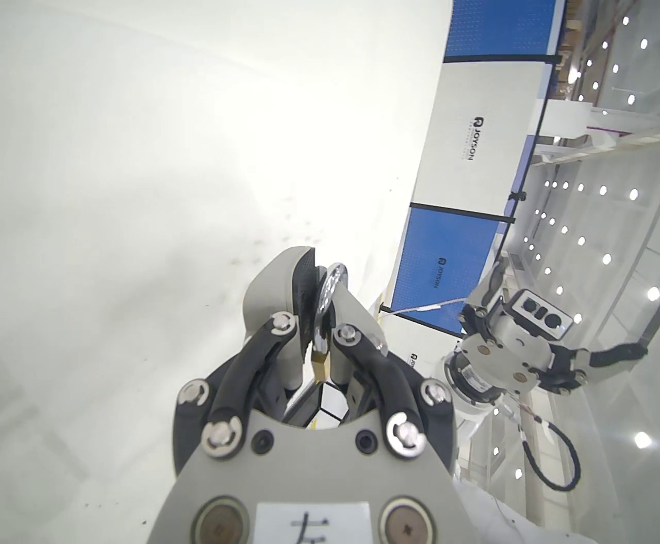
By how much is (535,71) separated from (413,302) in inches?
100.24

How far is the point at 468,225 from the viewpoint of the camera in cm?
255.9

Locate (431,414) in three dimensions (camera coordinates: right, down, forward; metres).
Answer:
(0.032, 0.040, 0.068)

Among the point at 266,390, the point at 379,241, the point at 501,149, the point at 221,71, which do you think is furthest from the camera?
the point at 501,149

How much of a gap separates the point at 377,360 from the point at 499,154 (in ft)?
9.398

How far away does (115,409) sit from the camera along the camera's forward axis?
4.57 inches

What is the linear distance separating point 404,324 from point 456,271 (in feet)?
4.160

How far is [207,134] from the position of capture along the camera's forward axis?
115 millimetres

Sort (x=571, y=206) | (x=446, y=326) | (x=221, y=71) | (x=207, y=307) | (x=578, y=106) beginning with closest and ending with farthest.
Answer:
(x=221, y=71) < (x=207, y=307) < (x=446, y=326) < (x=578, y=106) < (x=571, y=206)

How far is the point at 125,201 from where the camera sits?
95mm

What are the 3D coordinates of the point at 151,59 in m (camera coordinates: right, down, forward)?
(-0.064, -0.081, 0.086)

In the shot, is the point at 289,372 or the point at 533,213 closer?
the point at 289,372

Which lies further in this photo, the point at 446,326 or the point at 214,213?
the point at 446,326

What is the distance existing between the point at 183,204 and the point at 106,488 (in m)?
0.163

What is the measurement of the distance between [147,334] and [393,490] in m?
0.124

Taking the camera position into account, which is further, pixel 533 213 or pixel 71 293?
pixel 533 213

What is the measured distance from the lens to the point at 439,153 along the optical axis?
7.904 ft

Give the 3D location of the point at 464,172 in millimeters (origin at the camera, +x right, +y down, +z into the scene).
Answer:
(1408, -980, 2355)

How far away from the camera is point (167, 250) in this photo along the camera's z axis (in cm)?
11.6

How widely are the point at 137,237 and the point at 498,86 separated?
296.9cm

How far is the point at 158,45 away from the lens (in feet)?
0.281

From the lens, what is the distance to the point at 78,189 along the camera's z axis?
0.081m

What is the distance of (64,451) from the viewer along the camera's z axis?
0.099 meters
